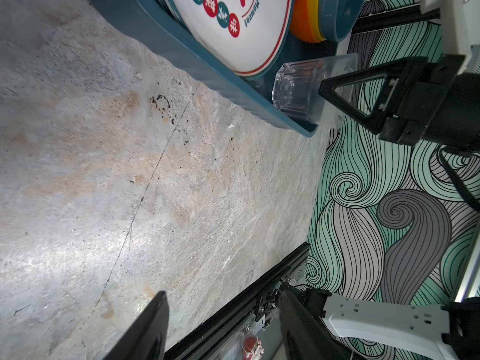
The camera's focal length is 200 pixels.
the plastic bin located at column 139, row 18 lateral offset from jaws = Left: 4.1 cm.
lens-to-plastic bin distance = 10.1 cm.
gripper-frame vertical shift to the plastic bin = Up: 11.2 cm.
